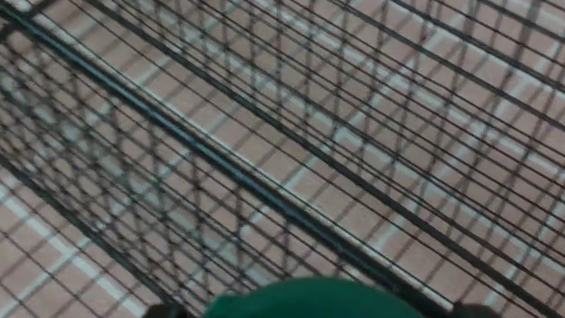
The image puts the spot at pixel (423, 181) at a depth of 360 millimeters.
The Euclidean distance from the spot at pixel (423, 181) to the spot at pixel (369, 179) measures 25 millimeters.
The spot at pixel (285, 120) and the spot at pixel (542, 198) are 128 millimeters apart.
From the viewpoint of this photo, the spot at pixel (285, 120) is 387 millimeters away.
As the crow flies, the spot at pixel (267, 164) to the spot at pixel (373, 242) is 65 millimeters.
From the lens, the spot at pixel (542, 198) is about 353 millimeters away.
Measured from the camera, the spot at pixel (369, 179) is 364 millimeters away.
